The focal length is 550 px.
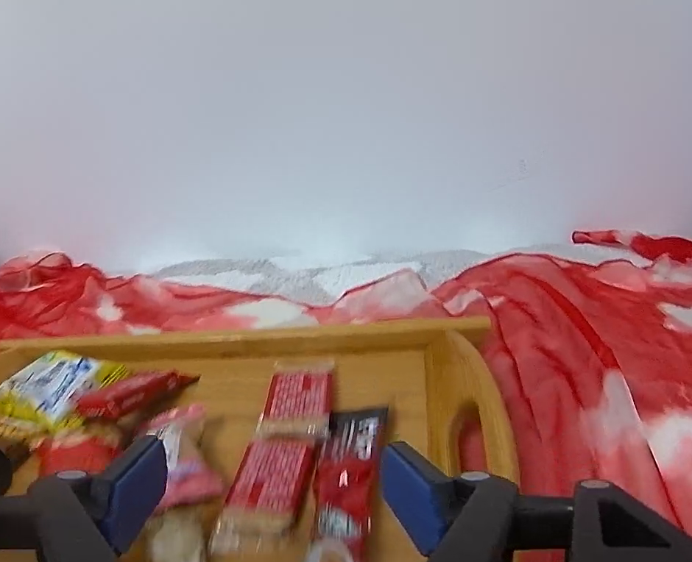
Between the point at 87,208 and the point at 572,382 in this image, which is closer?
the point at 572,382

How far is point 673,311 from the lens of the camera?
1.267ft

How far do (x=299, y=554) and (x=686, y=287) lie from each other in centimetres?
40.0

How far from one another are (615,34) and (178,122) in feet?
1.499

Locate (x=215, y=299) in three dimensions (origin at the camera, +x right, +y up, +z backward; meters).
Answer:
(-0.116, -0.016, -0.480)

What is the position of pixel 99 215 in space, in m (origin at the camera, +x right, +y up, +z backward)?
(-0.288, 0.080, -0.599)

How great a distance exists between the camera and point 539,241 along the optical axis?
0.568 m

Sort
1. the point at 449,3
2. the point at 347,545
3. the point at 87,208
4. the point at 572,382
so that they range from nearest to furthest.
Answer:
the point at 347,545, the point at 572,382, the point at 449,3, the point at 87,208

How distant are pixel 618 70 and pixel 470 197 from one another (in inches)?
8.24

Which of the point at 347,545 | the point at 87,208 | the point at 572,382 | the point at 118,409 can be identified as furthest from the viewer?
the point at 87,208

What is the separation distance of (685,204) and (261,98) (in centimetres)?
47.1

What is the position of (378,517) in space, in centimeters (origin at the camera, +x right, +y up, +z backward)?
(1.7, -10.7, -23.3)

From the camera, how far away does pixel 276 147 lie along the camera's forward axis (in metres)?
0.549

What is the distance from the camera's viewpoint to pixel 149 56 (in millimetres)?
509

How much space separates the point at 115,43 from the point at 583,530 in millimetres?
587

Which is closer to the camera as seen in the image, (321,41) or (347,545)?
(347,545)

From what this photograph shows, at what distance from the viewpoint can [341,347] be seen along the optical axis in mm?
354

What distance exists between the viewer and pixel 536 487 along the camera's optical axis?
0.244m

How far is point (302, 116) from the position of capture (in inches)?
20.94

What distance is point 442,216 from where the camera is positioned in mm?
568

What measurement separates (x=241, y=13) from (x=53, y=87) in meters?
0.232

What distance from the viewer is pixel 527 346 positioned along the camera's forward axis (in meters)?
0.354

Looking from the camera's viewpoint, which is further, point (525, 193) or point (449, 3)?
point (525, 193)
